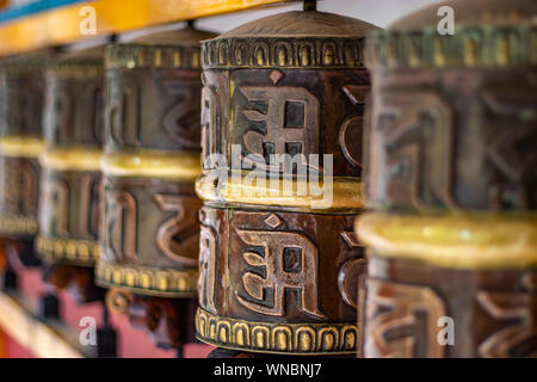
* **estimated depth of the prayer wheel top cap seen at 290,42:** 4.5 ft
* **estimated depth of the yellow metal band seen at 277,195:** 4.5 ft
* **estimated depth of the prayer wheel cylinder seen at 153,180:** 5.3 ft
* **estimated depth of the dark brown metal cylinder seen at 246,183:** 4.5 ft
* **estimated depth of the point at 528,250:** 3.7 ft
* **estimated depth of the point at 477,133:** 3.7 ft
* **line length the prayer wheel cylinder seen at 153,180 to the point at 86,91:** 1.1 ft
